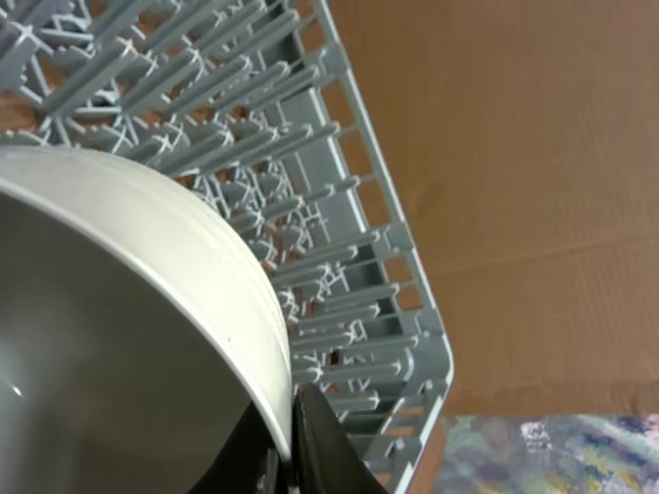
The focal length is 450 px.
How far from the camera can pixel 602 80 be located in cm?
44.3

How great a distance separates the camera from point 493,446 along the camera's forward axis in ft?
2.130

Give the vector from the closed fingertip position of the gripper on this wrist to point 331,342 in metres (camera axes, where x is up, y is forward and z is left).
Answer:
(-0.048, 0.293, -0.010)

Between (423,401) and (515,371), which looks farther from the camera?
(515,371)

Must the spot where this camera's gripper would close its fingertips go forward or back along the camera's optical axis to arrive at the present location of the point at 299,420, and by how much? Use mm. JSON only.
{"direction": "back", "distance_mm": 18}

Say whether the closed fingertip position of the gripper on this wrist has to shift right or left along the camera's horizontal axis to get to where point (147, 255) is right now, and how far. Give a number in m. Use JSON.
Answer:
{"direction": "left", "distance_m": 0.019}

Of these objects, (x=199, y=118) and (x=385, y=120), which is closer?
(x=199, y=118)

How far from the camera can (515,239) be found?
0.523 meters

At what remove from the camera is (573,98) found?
0.456 m

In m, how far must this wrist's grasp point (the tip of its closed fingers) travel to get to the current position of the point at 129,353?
0.058

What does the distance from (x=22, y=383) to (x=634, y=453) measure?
2.216 ft

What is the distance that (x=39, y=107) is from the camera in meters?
0.239

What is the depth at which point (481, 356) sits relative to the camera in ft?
1.938

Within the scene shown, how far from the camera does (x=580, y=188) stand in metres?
0.481

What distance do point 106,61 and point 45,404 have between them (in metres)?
0.174

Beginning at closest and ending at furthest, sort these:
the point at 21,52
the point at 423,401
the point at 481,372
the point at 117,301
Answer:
the point at 117,301, the point at 21,52, the point at 423,401, the point at 481,372

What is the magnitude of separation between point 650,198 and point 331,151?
12.38 inches

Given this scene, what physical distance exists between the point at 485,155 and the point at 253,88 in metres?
0.278

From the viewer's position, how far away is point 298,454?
0.241 ft

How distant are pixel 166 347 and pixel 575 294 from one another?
20.10 inches

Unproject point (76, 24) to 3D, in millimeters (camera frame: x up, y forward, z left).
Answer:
(139, 260, 157)

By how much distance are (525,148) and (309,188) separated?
233 mm

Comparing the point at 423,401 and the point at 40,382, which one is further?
the point at 423,401

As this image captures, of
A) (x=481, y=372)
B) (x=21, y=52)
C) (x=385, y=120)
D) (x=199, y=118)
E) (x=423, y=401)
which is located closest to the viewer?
(x=21, y=52)

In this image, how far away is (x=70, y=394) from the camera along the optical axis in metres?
0.127

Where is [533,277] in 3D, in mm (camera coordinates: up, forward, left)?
(-35, 531, -231)

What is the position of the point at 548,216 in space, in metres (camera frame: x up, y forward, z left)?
(0.033, 0.501, -0.234)
